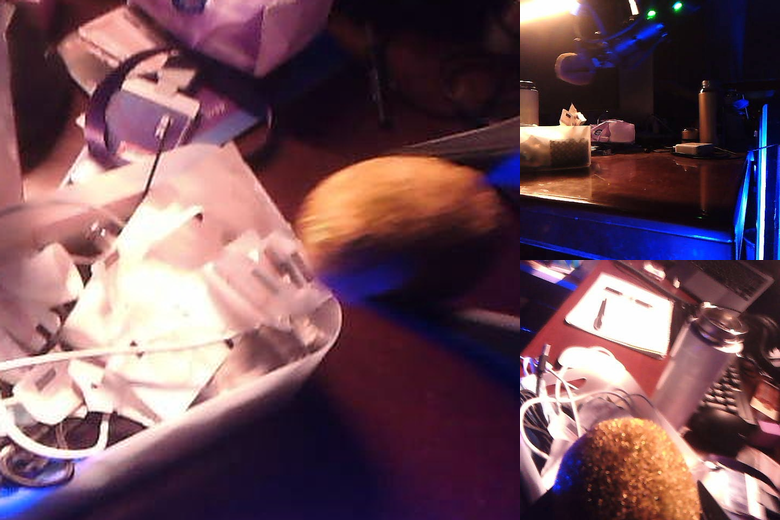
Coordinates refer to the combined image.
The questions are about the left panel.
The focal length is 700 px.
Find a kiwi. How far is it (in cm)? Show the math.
Position in the image: (395, 223)
Opposite edges: (294, 224), (500, 234)
Apparent size = √((500 − 294)² + (234 − 224)²) = 206 px
True size ≈ 7.0 cm
Depth = focal length × true size ÷ apparent size = 700 × 7.0 ÷ 206 = 23.8 cm
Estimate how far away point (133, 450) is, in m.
0.343
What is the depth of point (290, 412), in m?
0.436
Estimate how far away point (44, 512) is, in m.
0.355
